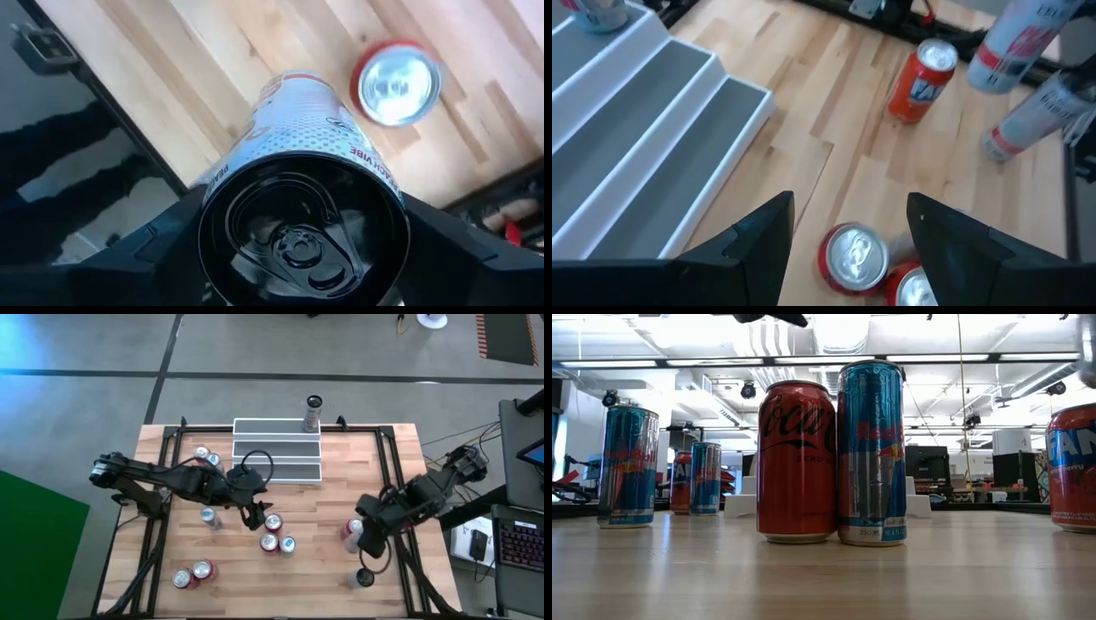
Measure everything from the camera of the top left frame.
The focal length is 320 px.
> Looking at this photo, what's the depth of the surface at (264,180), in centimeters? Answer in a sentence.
The range from the camera to the surface at (264,180) is 8.0 centimeters.
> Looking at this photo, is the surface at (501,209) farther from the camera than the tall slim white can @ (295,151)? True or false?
True
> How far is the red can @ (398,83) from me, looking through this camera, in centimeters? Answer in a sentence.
The image puts the red can @ (398,83) at a depth of 21.5 centimeters.
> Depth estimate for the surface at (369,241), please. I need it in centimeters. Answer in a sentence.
The scene depth at the surface at (369,241) is 8.2 centimeters.
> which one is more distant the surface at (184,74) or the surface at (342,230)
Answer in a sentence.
Measured from the camera, the farther of the surface at (184,74) and the surface at (342,230) is the surface at (184,74).
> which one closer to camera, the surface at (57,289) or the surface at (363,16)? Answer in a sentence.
Of the surface at (363,16) and the surface at (57,289), the one nearer the lens is the surface at (57,289).
